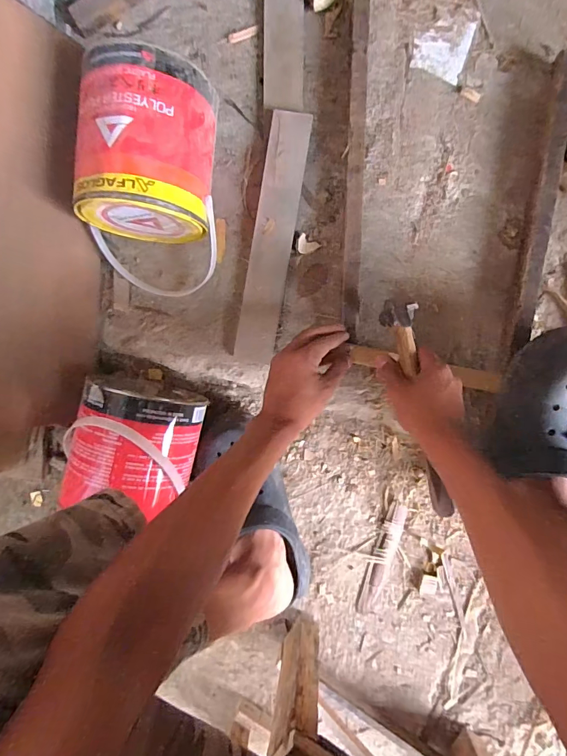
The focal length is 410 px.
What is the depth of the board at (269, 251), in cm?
55.3
